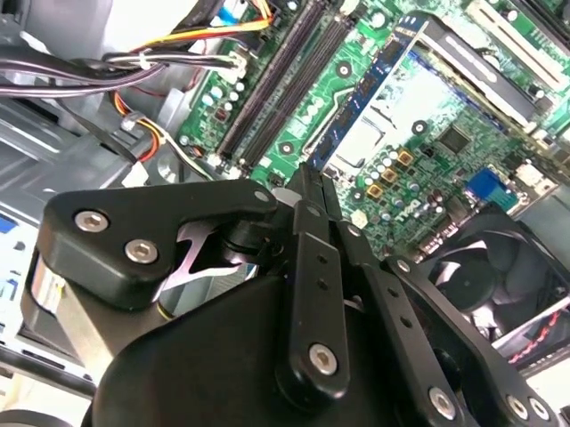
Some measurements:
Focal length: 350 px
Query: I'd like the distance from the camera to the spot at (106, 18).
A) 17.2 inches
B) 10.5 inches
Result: B
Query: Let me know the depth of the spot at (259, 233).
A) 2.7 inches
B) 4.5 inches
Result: B
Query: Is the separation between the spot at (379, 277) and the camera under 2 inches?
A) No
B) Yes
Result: A
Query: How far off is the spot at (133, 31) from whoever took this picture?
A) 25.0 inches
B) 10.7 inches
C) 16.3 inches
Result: B
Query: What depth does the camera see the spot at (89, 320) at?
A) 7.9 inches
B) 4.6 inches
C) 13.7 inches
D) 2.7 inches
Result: D
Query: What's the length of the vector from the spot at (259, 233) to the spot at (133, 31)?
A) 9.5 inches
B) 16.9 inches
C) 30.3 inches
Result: A
